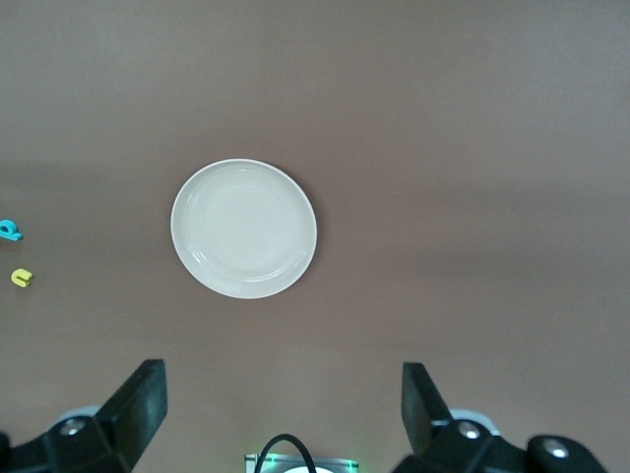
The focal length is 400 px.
the beige plate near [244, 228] side relative to gripper (left/right): Left.
fingertips to the beige plate along approach axis: 405 millimeters.
